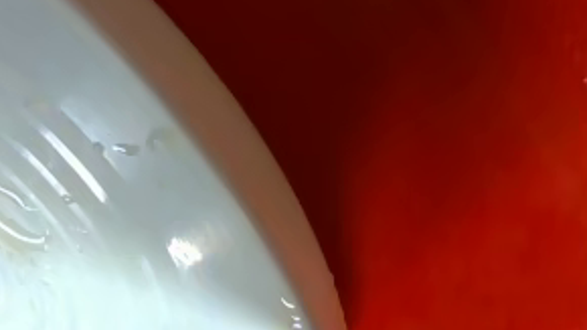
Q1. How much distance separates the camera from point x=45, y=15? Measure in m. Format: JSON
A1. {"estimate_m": 0.096}

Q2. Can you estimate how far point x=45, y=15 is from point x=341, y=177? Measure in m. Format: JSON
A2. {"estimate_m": 0.048}

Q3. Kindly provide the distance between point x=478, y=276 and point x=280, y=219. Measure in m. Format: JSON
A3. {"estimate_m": 0.030}

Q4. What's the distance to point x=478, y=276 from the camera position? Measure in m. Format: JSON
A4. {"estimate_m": 0.091}

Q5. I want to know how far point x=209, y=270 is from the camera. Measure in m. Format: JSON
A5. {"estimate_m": 0.113}

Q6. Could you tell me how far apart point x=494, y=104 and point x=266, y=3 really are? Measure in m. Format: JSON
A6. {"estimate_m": 0.031}

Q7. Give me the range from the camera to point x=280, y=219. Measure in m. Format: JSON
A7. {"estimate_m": 0.097}

